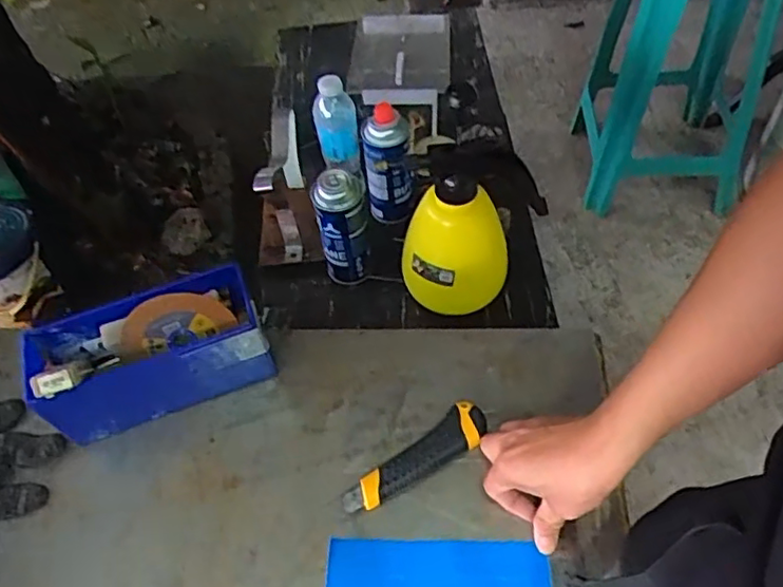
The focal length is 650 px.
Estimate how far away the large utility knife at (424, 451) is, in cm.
59.7
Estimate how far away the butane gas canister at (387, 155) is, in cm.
93.9
